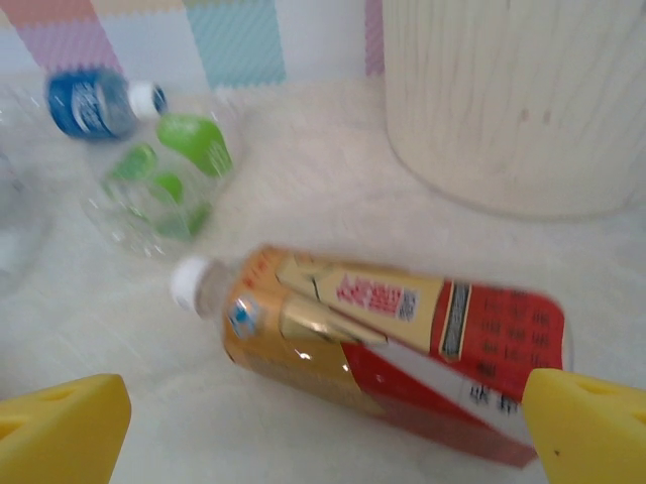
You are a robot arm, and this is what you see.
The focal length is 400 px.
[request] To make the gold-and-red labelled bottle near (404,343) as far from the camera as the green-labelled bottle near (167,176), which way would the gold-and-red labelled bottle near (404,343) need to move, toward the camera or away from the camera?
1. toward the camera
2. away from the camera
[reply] 2
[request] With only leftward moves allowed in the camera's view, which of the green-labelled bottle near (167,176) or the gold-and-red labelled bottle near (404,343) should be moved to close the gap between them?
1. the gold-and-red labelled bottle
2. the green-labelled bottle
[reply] 1
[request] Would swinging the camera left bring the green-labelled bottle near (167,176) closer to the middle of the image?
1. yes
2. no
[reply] 1
